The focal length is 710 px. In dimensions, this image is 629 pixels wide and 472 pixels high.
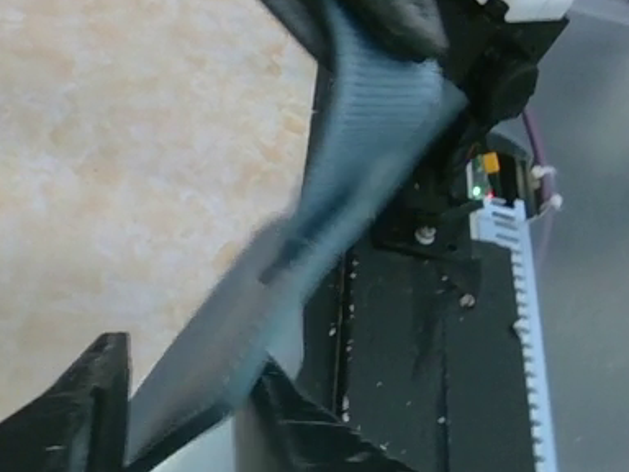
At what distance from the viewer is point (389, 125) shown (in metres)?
0.121

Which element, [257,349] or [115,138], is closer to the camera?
[257,349]

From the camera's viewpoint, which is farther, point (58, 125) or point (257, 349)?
point (58, 125)

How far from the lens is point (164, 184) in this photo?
18.69 inches

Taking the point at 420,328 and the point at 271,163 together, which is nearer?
the point at 420,328

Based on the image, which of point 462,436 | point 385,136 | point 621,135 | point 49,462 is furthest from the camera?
point 621,135

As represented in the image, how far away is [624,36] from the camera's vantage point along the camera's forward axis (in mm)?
754

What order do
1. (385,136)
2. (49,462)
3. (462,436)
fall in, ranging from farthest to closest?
(462,436) > (385,136) > (49,462)

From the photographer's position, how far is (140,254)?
0.435 metres

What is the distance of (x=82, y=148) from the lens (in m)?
0.470

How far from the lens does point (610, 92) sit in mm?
687

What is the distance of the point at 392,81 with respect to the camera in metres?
0.119

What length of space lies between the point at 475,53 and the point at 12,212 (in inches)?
11.61

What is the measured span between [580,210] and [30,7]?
1.488ft

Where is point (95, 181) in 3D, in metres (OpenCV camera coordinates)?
(-0.146, -0.037, 0.457)

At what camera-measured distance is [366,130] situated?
4.72 inches

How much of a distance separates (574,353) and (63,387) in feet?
1.445

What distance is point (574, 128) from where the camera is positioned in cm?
64.1

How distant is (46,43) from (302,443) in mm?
506

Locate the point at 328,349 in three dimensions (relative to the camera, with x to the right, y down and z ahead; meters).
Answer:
(0.007, 0.070, 0.442)

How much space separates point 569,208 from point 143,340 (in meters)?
0.345

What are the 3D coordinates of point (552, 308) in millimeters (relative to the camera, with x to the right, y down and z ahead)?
(155, 50, 511)

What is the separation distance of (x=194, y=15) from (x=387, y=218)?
0.799ft
